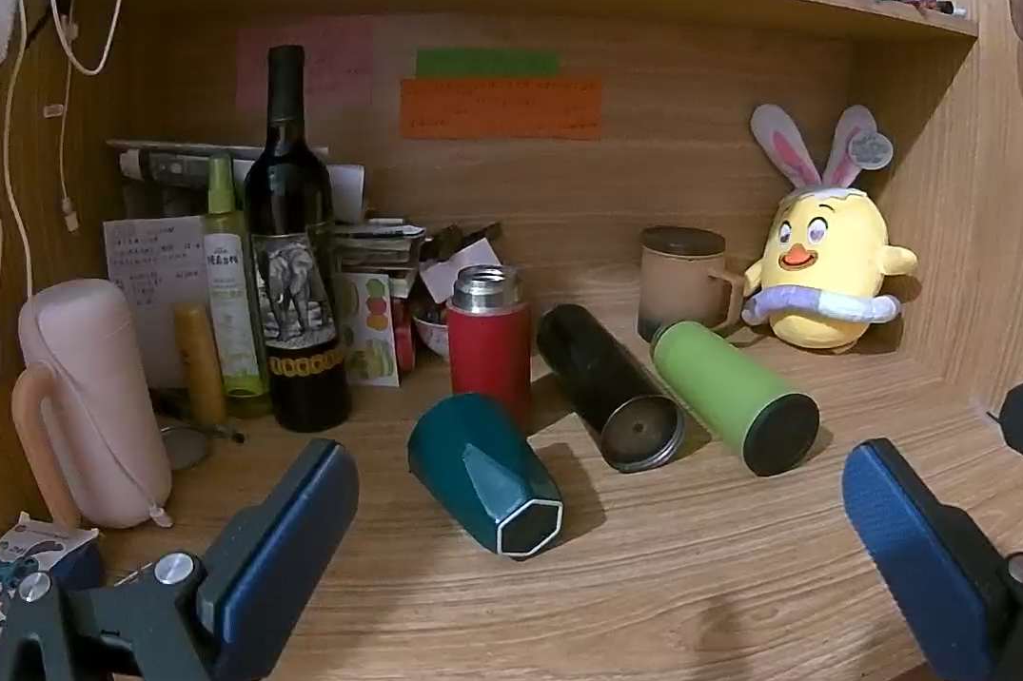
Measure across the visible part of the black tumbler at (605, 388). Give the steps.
Actual span ≈ 5.9 cm
Endpoints: (576, 415), (636, 362)
Apparent span = √((636 - 576)² + (415 - 362)²) = 80 px
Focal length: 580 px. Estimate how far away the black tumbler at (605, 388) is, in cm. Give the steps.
Distance = focal length × actual span / apparent span = 580 × 5.9 / 80 = 42.8 cm
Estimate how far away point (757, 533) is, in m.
0.334
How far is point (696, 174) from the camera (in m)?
0.653
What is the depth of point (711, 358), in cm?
45.5
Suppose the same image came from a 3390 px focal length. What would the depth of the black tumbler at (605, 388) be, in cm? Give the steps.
Distance = focal length × actual span / apparent span = 3390 × 5.9 / 80 = 250.0 cm
